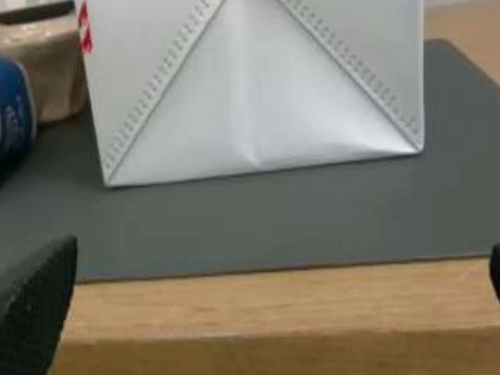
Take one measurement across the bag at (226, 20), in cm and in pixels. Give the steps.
Physical span ≈ 19.3 cm
Edge pixels: (79, 20), (421, 20)
Span in the image = 421 - 79 = 342 px
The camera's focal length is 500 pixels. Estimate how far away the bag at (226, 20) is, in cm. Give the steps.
Distance = focal length · physical span / span in the image = 500 · 19.3 / 342 = 28.2 cm
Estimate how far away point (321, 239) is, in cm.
22.1
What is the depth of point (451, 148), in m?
0.281
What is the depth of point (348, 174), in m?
0.279
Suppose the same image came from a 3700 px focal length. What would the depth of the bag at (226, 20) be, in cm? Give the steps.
Distance = focal length · physical span / span in the image = 3700 · 19.3 / 342 = 208.8 cm
